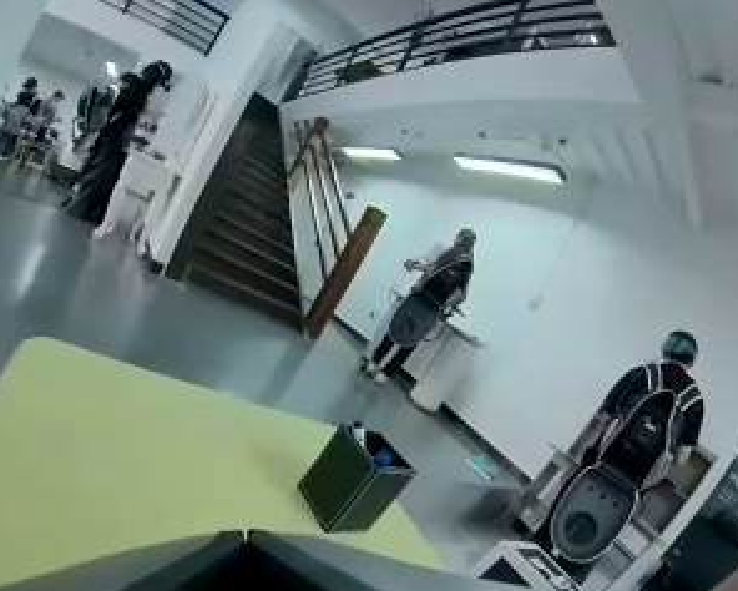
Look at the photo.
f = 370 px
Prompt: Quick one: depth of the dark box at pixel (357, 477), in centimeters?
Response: 43.7

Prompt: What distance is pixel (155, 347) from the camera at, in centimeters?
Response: 146.5

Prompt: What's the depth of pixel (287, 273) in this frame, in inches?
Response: 142.0

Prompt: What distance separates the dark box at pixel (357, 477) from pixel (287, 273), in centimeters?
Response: 328.9

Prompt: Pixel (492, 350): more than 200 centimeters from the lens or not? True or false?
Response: True.

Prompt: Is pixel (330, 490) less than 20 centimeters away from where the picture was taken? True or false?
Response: False.

